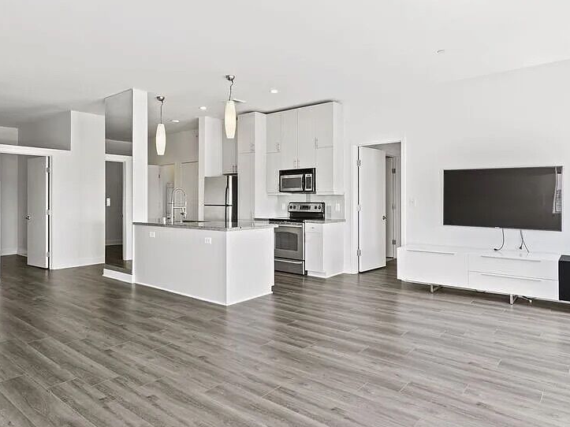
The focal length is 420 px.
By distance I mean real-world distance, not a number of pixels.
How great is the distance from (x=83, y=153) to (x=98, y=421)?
667cm

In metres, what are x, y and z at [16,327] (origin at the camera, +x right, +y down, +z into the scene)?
(-2.56, 1.09, 4.01)

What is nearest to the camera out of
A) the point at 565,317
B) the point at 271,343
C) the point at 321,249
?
the point at 271,343

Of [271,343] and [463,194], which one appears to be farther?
[463,194]

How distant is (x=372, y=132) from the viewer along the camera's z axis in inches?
259

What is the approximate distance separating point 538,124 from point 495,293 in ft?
6.96

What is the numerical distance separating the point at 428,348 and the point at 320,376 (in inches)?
42.0

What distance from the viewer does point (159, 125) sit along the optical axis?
5.79 meters

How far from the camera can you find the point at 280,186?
295 inches

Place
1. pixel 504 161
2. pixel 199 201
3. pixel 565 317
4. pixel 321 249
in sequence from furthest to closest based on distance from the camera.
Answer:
pixel 199 201
pixel 321 249
pixel 504 161
pixel 565 317

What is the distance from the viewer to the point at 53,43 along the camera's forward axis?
14.1 ft

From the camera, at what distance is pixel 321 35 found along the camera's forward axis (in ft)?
13.4

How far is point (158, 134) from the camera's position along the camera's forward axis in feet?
18.9

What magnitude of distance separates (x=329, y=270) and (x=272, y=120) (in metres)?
2.90

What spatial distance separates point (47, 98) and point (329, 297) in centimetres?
534

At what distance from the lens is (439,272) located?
5.34 meters

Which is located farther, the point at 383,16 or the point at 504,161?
the point at 504,161

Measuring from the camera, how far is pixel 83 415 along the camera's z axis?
2358mm

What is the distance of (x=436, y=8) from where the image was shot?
3.53 m

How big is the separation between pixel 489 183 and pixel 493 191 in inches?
4.3

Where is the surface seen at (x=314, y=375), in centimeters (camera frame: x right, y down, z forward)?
(20, 112, 290)

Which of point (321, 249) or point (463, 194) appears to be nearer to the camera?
point (463, 194)

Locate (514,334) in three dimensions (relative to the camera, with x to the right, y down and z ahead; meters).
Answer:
(2.06, 1.09, 3.80)
